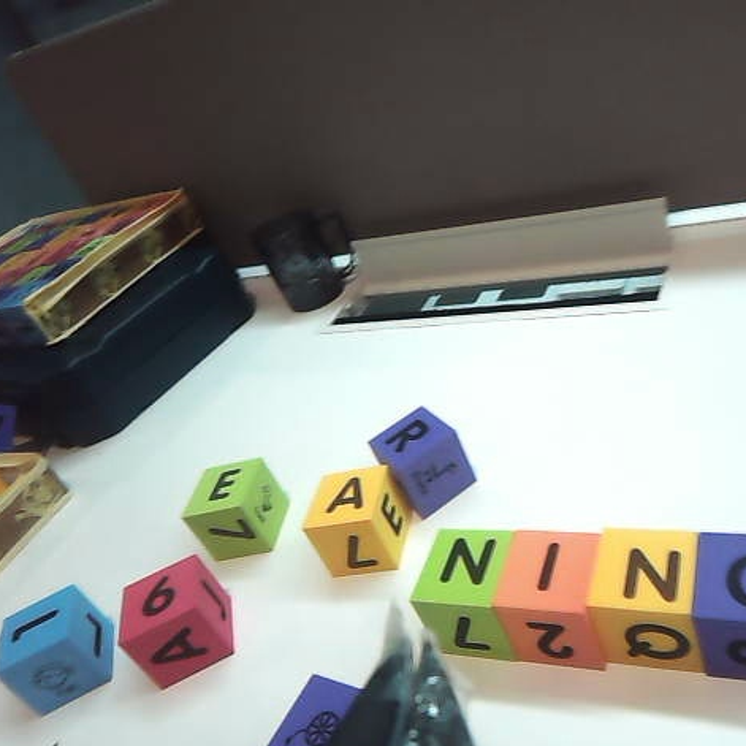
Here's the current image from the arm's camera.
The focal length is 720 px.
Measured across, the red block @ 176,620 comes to 3.0 inches.
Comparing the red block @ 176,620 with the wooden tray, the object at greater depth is the wooden tray.
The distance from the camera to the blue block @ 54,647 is 18.7 inches.
